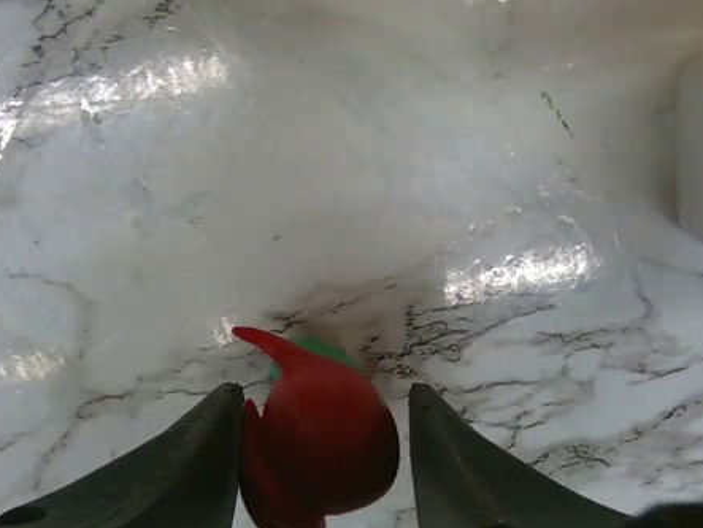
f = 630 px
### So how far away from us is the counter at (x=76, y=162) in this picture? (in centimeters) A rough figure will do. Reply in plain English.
Seen from the camera, the counter at (x=76, y=162) lies at a depth of 16 cm.

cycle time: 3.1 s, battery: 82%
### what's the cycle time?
the cycle time is 3.1 seconds.

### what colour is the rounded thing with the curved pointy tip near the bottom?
it's red.

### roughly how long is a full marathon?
about 42 kilometres

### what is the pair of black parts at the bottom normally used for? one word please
grasping

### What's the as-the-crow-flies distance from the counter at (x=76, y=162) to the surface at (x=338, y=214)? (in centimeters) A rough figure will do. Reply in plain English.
Between the counter at (x=76, y=162) and the surface at (x=338, y=214), the distance is 7 cm.

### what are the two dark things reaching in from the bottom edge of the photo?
they're the fingers of a gripper.

